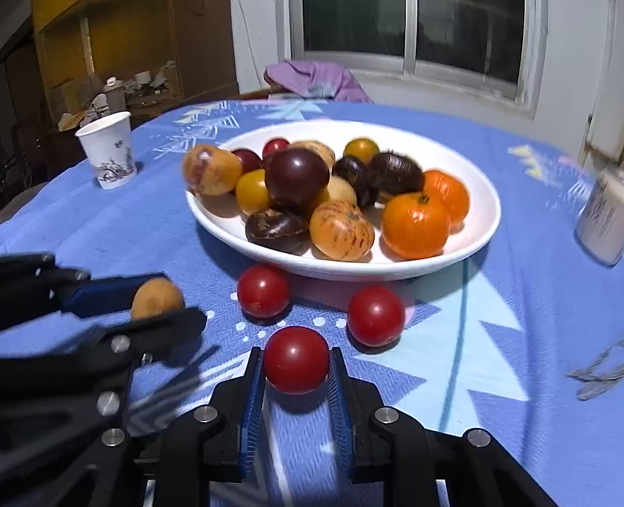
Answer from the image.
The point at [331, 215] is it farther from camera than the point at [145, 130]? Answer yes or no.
no

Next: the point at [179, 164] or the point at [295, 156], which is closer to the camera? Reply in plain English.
The point at [295, 156] sits closer.

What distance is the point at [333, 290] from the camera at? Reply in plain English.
Roughly 17.9 cm from the viewpoint.

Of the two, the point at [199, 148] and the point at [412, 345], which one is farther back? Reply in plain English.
The point at [199, 148].

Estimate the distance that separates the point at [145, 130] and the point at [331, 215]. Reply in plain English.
They're about 50.0 cm apart.

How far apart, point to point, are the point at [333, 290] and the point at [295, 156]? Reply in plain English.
They're about 8.2 cm apart.

